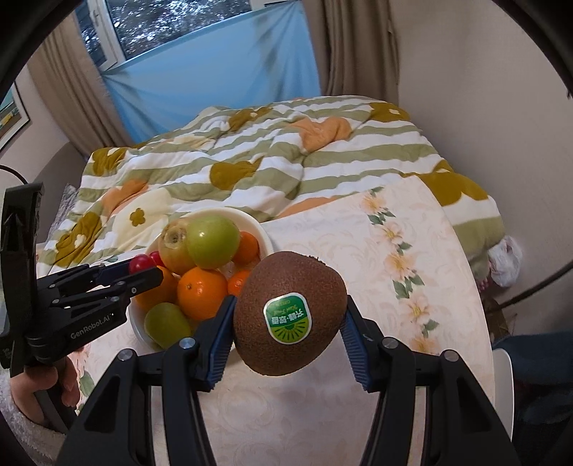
Would the kiwi at (290, 315) make it through a 2.1 centimeters-wide passage?
Answer: No.
Which one is more in the foreground, the floral tablecloth at (394, 251) or the striped flowery quilt at (269, 157)?
Answer: The floral tablecloth.
Find the depth of the kiwi at (290, 315). Measure in cm.
Answer: 8.4 centimeters.
Tell me how far it is between the floral tablecloth at (394, 251) and the striped flowery quilt at (269, 157). Measure in cm.
Answer: 48.4 centimeters.
